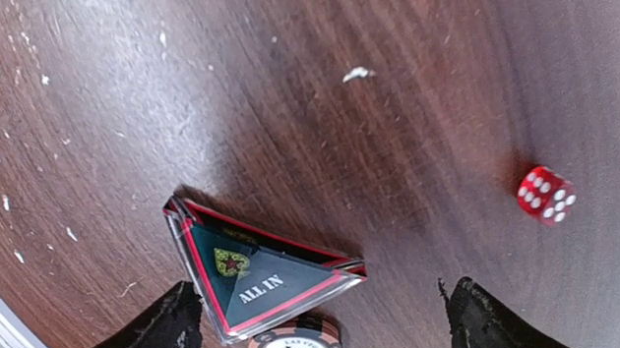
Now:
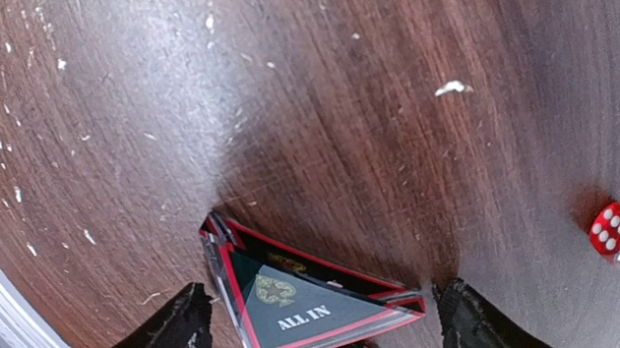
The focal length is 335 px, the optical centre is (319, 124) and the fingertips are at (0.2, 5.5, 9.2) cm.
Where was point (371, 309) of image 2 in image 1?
[318, 274]
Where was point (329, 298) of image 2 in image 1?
[279, 266]
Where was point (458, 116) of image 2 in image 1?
[365, 97]
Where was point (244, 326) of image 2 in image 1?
[211, 303]
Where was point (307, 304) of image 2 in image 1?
[261, 274]
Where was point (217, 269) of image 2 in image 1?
[182, 247]
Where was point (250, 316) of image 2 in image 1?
[215, 291]
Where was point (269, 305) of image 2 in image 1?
[229, 278]
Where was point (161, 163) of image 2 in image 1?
[130, 157]
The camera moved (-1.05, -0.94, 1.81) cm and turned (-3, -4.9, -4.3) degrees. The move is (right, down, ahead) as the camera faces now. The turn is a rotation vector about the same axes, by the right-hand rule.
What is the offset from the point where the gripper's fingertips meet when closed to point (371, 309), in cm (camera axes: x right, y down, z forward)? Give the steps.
Match in image 1: (318, 274)
Lens distortion: too large to triangulate
Depth ≈ 8.5 cm
Right of the camera ≈ 1.5 cm
Down from the camera ≈ 5.3 cm
Offset = (right, down, depth) − fingertips = (1.5, 5.3, 8.5) − (0.2, 5.5, 9.2) = (1.3, -0.2, -0.7) cm
Would the fingertips close on that exact spot? yes
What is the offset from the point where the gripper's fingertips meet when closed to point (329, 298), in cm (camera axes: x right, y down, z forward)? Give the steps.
Match in image 1: (279, 266)
Lens distortion: too large to triangulate
Depth ≈ 8.6 cm
Right of the camera ≈ 0.3 cm
Down from the camera ≈ 4.9 cm
Offset = (right, down, depth) − fingertips = (0.3, 4.9, 8.6) − (0.2, 5.5, 9.2) = (0.1, -0.6, -0.6) cm
Would the fingertips close on that exact spot? yes
